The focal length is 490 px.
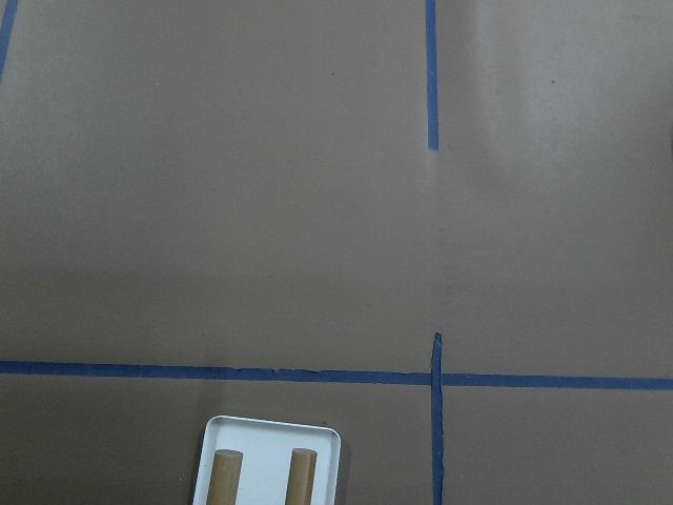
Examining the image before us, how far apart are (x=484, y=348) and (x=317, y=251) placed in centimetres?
16.5

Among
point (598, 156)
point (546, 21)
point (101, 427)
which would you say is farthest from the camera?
point (546, 21)

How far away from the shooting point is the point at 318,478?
1.264 feet

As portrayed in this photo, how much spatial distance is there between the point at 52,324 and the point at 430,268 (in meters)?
0.320

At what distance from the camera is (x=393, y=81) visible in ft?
1.538

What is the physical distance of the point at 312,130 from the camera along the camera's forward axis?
1.484ft

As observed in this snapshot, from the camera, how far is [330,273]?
16.70 inches

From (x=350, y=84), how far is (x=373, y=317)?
0.725 feet

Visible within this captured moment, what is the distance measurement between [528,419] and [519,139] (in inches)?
9.96

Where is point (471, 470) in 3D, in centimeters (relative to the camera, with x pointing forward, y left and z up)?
(39.5, -10.9, -17.4)

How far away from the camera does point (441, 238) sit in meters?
0.437

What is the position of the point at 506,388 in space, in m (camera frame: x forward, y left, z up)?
(0.411, -0.142, -0.112)

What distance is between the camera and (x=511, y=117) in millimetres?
468

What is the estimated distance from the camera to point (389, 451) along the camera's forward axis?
0.394 metres

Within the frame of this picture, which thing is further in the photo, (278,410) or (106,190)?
(106,190)

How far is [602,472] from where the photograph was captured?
400mm

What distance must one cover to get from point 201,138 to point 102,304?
0.168 metres

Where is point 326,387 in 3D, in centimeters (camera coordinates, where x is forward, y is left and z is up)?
(40.3, 0.9, -10.9)

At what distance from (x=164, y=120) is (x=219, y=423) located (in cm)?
27.0

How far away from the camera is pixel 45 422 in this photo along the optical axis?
383 mm

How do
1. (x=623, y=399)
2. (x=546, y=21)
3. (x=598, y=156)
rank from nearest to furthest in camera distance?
1. (x=623, y=399)
2. (x=598, y=156)
3. (x=546, y=21)

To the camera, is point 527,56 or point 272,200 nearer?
point 272,200

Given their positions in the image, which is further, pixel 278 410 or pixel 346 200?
pixel 346 200
